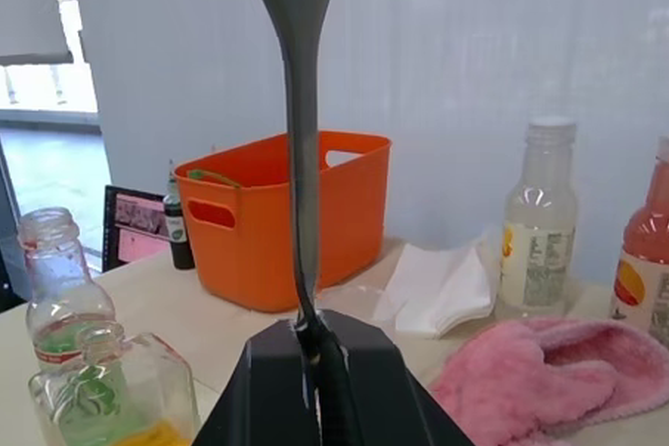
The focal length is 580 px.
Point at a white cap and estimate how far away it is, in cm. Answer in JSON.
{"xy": [551, 127], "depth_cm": 48.4}
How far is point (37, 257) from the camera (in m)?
0.386
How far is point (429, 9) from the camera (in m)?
0.773
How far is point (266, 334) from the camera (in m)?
0.085
